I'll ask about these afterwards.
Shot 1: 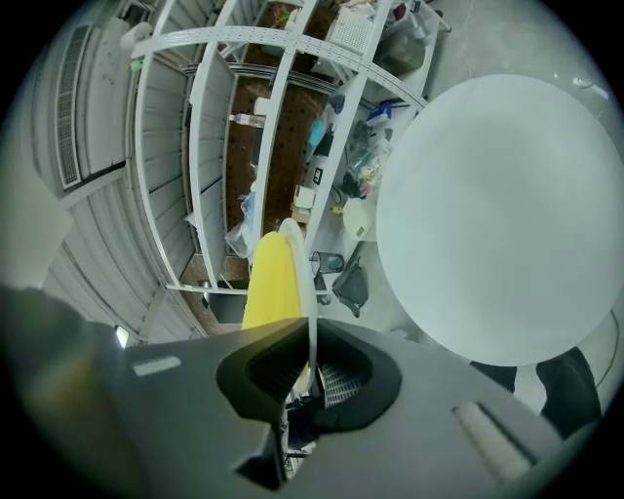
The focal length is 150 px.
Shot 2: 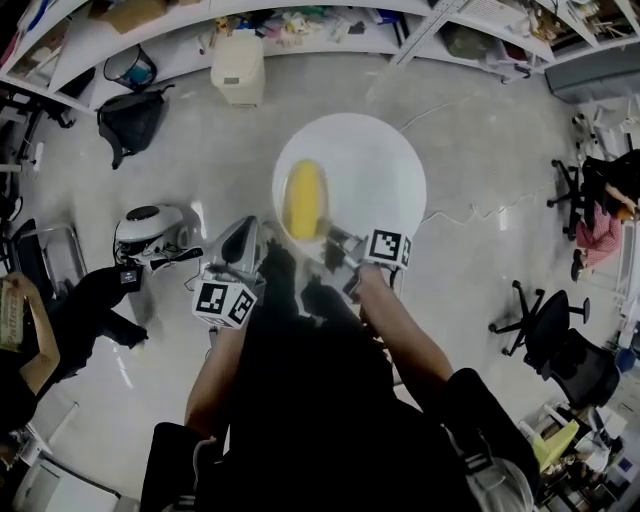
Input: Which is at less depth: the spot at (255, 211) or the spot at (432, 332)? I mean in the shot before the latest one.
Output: The spot at (432, 332).
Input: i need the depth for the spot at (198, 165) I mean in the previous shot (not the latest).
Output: 647 mm.
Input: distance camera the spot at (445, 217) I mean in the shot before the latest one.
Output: 202 mm.
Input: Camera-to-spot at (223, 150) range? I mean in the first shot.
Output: 1036 mm.
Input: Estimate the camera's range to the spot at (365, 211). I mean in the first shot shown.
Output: 836 mm.
